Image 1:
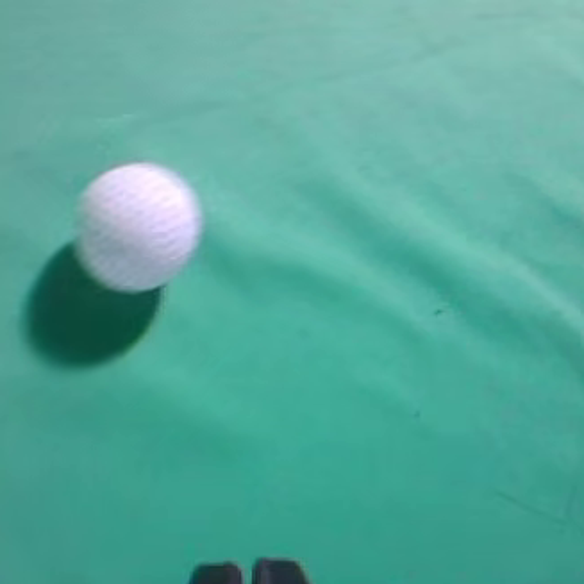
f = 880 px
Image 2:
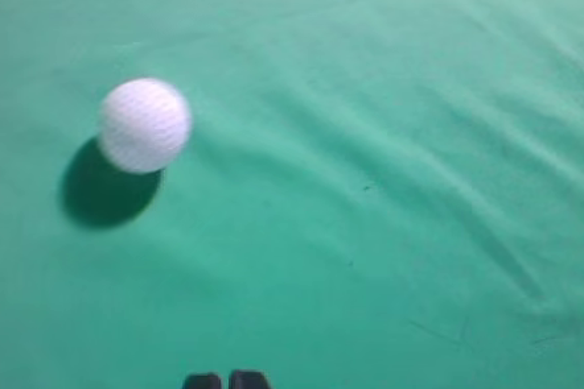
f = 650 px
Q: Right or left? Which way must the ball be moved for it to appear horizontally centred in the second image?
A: right
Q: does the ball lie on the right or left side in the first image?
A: left
